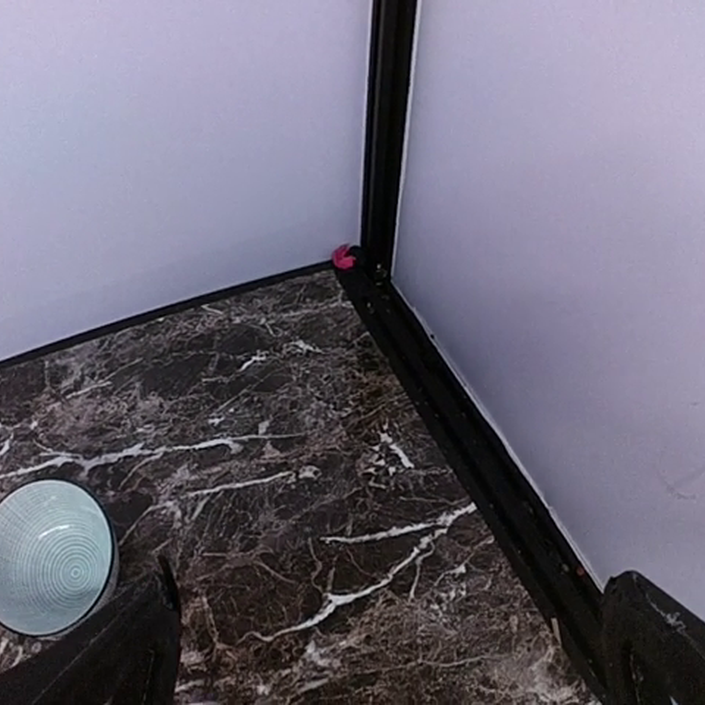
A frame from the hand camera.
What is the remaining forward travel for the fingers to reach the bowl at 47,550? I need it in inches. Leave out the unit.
5.3

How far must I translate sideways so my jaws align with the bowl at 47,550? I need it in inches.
left by 9.7

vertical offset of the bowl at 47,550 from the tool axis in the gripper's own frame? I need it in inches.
down by 6.5

